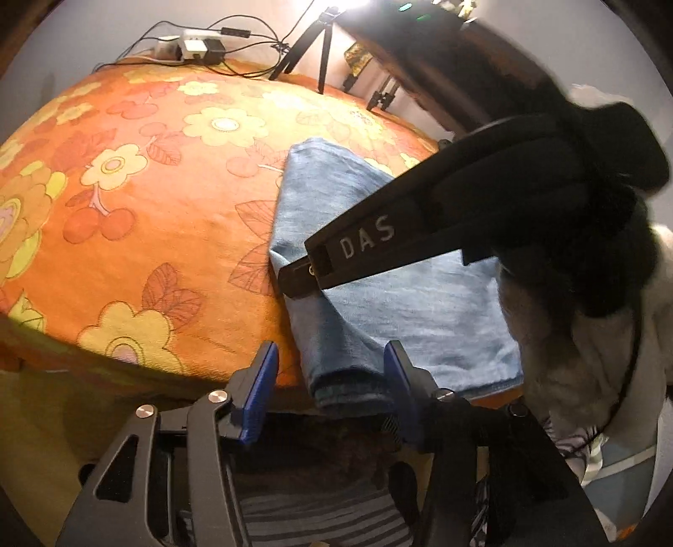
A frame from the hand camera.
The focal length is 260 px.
Between the point at (220,197) and the point at (401,94), the one that comes first in depth is the point at (220,197).
From where the picture was taken, the point at (369,101) is about fifty centimetres away.
The depth of the point at (291,109) is thirty-two centimetres.
The z-distance from the camera to the point at (203,369) is twelve centimetres.
The point at (367,83) is at a depth of forty-seven centimetres.
The vector from the point at (203,369) to the point at (220,197) has a length of thirteen centimetres.
The distance from the point at (164,199) to the point at (369,101) is fifty-five centimetres.
The distance from the camera to the point at (164,199) is sixteen centimetres.
